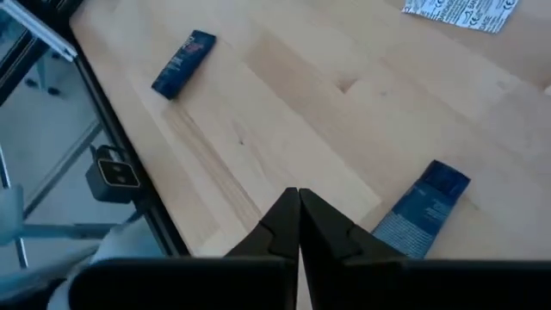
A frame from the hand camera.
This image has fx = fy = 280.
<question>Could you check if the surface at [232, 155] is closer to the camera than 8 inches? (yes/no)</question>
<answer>No</answer>
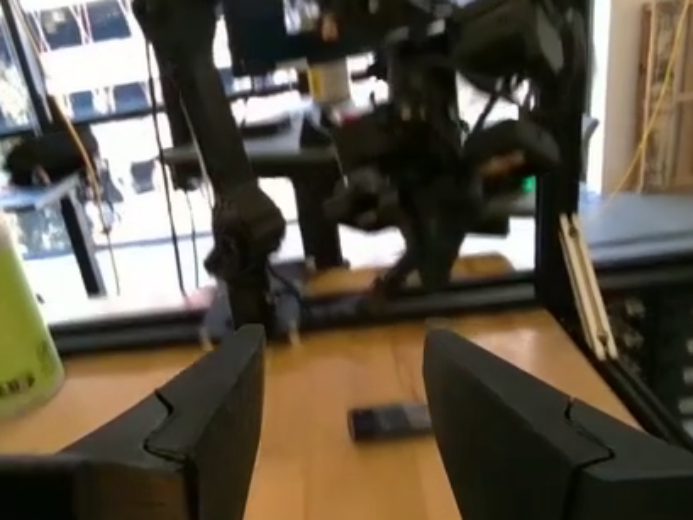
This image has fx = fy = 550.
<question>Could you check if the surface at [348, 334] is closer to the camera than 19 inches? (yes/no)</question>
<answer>No</answer>
